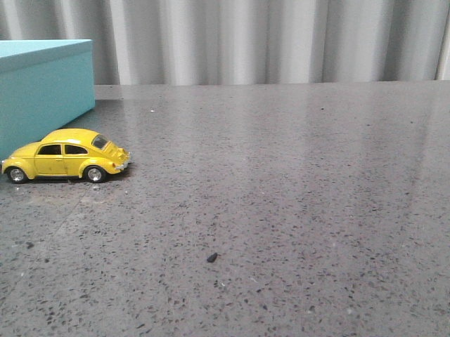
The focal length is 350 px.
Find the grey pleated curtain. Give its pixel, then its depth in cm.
(135, 41), 70.8 cm
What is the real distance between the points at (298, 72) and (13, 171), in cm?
56.7
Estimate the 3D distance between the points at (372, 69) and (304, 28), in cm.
16.6
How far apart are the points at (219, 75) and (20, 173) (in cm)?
56.4
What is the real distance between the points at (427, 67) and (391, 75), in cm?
8.6
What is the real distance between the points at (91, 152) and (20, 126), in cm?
12.4
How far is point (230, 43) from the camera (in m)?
0.73
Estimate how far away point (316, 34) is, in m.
0.70
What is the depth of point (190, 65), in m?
0.71
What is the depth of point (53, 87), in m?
0.43
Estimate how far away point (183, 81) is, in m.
0.72
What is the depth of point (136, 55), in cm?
71.9
